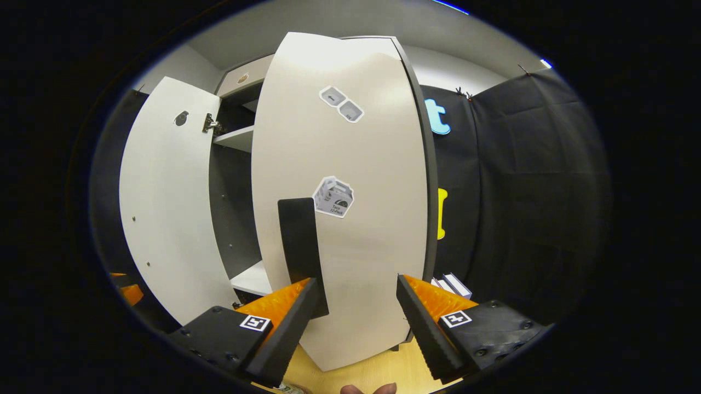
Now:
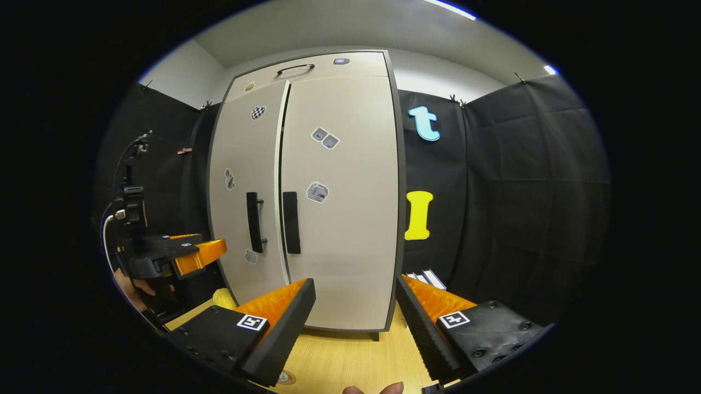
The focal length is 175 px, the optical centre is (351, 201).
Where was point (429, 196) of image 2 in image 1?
[444, 193]
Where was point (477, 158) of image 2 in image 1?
[490, 152]
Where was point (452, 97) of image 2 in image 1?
[458, 90]
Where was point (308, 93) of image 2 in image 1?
[312, 76]
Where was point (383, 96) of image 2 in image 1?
[401, 78]
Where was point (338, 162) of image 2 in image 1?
[356, 155]
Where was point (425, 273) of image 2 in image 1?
[446, 277]
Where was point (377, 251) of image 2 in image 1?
[406, 263]
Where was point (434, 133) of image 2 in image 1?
[444, 126]
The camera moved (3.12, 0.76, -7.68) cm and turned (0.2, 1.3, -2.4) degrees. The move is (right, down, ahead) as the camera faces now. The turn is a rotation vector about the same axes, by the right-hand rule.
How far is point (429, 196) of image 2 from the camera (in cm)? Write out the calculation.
Same point in image 1: (444, 193)
Lens distortion: too large to triangulate
Estimated depth ≈ 95.0 cm
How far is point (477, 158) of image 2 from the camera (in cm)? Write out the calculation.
Same point in image 1: (490, 152)
Lens distortion: too large to triangulate
Estimated depth ≈ 86.0 cm
